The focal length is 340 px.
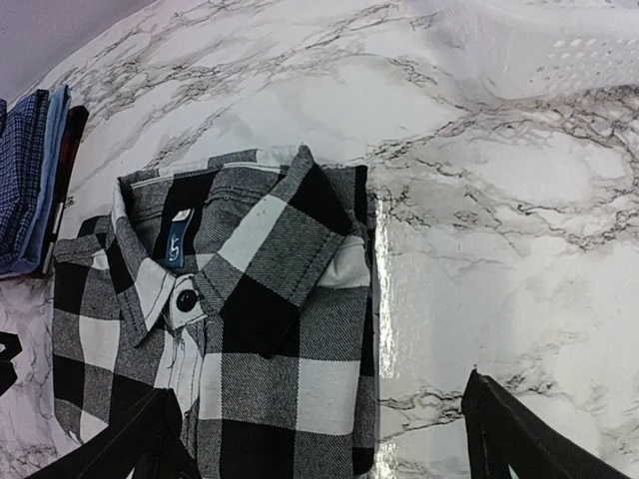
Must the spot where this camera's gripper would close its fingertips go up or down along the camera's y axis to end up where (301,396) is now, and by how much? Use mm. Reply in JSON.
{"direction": "down", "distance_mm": 22}

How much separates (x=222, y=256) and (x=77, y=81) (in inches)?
17.78

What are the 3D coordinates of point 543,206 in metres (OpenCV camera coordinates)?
(0.137, -0.018, 0.170)

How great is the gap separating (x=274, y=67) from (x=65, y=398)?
31.0 centimetres

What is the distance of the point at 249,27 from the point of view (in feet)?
0.95

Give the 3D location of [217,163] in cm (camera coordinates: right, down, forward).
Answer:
(-5.8, -4.6, 20.4)

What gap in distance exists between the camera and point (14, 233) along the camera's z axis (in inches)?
9.94

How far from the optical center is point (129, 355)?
18.3cm

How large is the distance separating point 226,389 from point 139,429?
8.6 centimetres

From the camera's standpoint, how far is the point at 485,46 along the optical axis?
18.8 cm

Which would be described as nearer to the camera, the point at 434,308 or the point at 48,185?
the point at 434,308

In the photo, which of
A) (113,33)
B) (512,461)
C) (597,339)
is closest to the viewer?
(512,461)

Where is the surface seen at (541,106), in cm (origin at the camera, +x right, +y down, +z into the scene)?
(15.6, -8.9, 18.5)

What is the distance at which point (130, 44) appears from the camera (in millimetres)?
366

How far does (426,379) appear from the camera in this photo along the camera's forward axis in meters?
0.17

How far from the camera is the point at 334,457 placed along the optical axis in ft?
0.43

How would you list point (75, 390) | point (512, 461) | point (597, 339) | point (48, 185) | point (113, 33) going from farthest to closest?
point (113, 33) → point (48, 185) → point (75, 390) → point (597, 339) → point (512, 461)

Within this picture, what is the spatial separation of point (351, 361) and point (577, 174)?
0.18 m

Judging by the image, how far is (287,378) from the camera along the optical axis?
6.00 inches

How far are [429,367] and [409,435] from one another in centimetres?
4.0

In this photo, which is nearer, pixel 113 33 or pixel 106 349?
pixel 106 349

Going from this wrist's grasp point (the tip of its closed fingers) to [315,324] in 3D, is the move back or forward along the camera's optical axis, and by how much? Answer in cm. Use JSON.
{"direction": "forward", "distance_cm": 6.4}

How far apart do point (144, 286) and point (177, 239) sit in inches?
1.44

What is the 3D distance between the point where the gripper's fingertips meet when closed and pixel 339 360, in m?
0.06

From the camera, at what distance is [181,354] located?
170mm

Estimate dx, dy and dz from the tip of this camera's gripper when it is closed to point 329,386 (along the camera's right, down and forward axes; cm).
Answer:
(0.7, 1.5, 5.1)

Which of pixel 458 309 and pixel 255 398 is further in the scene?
pixel 458 309
